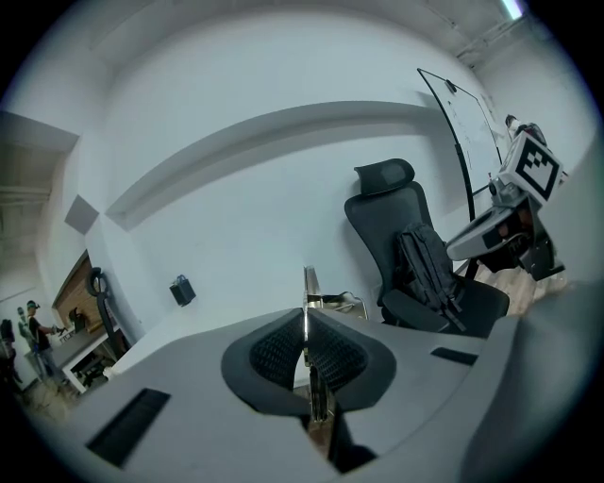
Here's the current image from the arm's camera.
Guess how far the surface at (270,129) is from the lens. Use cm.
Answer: It's 67.2 cm away.
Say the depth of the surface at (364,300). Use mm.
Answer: 910 mm, roughly.
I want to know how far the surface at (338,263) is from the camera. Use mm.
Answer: I'd estimate 846 mm.
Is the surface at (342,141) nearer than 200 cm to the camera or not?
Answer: yes
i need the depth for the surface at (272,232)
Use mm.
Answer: Maybe 773 mm.
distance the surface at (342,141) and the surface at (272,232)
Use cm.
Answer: Around 69.8 cm, point to point.
